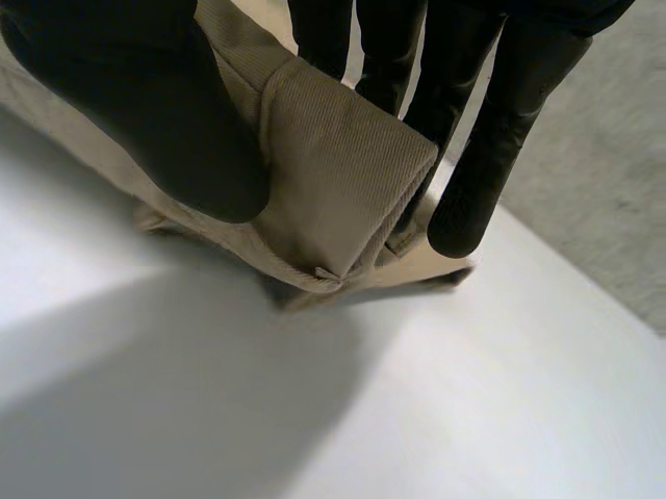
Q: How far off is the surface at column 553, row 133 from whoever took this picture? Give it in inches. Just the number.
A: 23.7
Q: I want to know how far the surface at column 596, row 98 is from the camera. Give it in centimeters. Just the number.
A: 56.8
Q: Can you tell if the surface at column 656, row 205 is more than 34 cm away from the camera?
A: Yes.
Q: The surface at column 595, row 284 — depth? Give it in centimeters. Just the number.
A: 61.4
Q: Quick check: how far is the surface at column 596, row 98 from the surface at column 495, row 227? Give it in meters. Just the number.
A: 0.234
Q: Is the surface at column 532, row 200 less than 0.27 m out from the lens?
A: No.
